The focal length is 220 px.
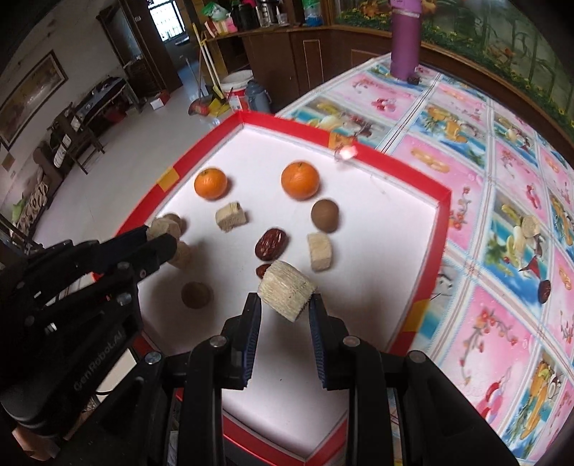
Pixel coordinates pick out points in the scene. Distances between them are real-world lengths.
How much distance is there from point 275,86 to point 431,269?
64.60 inches

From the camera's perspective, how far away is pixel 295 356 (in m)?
0.140

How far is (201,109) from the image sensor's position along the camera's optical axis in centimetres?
175.2

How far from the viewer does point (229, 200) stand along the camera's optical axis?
0.675ft

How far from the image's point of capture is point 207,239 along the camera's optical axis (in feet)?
0.622

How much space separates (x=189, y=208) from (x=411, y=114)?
336 mm

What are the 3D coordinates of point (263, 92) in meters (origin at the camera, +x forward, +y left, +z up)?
(1.277, 0.148, 1.041)

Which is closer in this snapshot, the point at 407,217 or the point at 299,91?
the point at 407,217

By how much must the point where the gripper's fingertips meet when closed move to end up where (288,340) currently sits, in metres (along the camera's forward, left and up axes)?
(0.017, -0.002, -0.033)

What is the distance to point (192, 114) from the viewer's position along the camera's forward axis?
1.856 metres

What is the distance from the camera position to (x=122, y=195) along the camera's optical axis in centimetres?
148.0

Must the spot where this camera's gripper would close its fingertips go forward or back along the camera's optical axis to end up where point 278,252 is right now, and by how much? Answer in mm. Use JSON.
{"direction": "forward", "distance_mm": 47}

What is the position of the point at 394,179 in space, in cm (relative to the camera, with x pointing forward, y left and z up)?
(19.3, -10.9, 6.2)

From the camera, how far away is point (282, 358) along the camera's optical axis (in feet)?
0.461

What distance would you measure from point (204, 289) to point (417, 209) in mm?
199

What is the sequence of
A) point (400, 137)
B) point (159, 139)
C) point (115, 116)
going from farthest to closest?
point (115, 116), point (159, 139), point (400, 137)

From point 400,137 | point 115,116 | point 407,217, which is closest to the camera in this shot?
point 407,217

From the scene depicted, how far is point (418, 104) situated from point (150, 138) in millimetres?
2437

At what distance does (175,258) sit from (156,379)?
12.4 centimetres

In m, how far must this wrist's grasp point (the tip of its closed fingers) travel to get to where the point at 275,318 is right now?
0.031

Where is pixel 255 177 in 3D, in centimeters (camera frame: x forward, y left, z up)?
(21.6, 2.9, 6.6)

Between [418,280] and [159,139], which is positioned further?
[159,139]

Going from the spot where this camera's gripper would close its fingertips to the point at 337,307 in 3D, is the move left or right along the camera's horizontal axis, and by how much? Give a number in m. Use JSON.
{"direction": "right", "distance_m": 0.037}

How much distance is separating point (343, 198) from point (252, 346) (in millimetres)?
155

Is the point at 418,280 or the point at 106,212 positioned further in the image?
the point at 106,212

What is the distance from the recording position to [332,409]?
119 mm

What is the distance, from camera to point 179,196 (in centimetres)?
22.0
